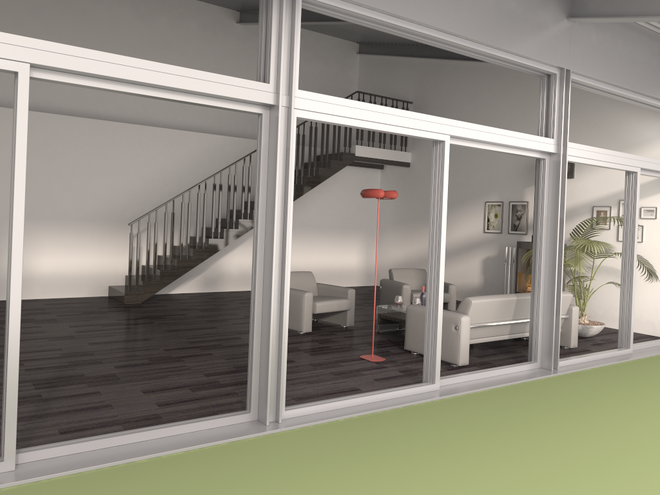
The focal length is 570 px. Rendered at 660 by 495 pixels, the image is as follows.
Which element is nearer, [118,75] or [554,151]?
[118,75]

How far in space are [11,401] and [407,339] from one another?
166 inches

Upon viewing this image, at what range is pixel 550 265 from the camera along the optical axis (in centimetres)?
581

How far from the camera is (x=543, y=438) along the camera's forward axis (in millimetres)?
3935

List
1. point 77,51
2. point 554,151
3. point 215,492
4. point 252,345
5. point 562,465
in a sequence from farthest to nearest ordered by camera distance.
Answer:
point 554,151
point 252,345
point 562,465
point 77,51
point 215,492

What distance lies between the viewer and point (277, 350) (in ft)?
13.1

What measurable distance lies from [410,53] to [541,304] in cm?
805

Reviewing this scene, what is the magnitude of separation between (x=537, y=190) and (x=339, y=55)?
8771mm

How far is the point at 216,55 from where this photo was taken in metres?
11.9

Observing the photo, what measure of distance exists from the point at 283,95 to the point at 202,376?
2.68 m

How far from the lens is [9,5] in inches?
383

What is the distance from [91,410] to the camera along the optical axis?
413 cm

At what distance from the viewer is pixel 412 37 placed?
4.81 metres

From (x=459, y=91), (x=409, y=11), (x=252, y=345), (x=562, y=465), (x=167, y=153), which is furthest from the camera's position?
(x=459, y=91)

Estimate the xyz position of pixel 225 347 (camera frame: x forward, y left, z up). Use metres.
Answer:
(6.29, 1.15, -1.35)

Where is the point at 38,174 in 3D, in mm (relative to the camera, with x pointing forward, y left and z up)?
(9155, 4675, 818)

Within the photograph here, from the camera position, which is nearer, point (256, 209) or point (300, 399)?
point (256, 209)

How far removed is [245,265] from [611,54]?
7436 millimetres

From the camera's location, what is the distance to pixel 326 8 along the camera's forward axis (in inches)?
169

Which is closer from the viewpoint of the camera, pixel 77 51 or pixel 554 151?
pixel 77 51

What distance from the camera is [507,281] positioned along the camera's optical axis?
33.5ft

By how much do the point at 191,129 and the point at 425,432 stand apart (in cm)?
907

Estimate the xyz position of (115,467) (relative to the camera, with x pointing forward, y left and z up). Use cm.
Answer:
(322, 121, -136)
